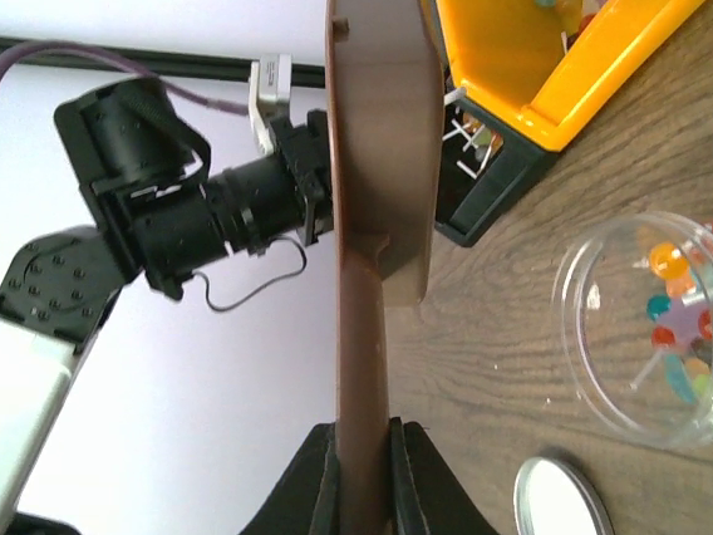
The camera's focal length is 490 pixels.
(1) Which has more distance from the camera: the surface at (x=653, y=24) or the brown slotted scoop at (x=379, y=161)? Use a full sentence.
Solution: As for the brown slotted scoop at (x=379, y=161) and the surface at (x=653, y=24), the farther away is the surface at (x=653, y=24).
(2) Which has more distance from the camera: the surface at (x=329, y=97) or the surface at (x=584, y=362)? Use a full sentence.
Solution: As for the surface at (x=584, y=362) and the surface at (x=329, y=97), the farther away is the surface at (x=584, y=362).
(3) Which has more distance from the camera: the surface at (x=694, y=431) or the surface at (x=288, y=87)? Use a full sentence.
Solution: As for the surface at (x=288, y=87) and the surface at (x=694, y=431), the farther away is the surface at (x=288, y=87).
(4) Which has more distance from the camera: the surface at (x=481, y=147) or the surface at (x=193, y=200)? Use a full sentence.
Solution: As for the surface at (x=193, y=200) and the surface at (x=481, y=147), the farther away is the surface at (x=481, y=147).
